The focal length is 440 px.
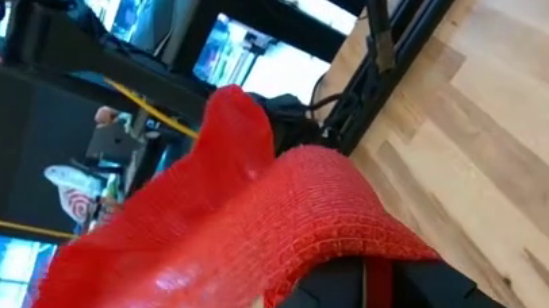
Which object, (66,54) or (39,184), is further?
(39,184)

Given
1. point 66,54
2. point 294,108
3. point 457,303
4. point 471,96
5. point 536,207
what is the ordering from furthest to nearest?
1. point 294,108
2. point 66,54
3. point 471,96
4. point 536,207
5. point 457,303

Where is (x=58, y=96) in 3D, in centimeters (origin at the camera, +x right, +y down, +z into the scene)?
(-148.5, -39.3, 323.5)

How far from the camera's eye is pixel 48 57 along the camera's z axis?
498mm

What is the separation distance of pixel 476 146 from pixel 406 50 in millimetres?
175

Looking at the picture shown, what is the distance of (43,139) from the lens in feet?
10.938

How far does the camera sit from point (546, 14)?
0.391 metres

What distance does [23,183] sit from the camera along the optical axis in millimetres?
3442

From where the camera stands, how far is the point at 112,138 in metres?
2.352

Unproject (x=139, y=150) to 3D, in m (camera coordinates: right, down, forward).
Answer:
(-0.611, -0.012, 2.093)

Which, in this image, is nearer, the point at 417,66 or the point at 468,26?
the point at 468,26

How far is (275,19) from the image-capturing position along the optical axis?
3.110 ft

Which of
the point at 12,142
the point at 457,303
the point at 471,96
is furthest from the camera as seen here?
the point at 12,142

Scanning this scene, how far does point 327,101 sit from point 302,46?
0.407 metres

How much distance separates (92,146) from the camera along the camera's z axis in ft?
7.907

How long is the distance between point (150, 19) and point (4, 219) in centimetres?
310.0

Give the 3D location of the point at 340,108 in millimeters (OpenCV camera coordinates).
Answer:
(96, -65, 632)

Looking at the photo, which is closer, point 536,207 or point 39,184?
point 536,207

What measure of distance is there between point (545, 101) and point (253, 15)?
0.672 meters

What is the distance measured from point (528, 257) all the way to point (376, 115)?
0.953 feet

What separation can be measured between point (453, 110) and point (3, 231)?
13.827 feet

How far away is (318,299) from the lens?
6.9 centimetres

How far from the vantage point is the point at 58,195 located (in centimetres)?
353.2
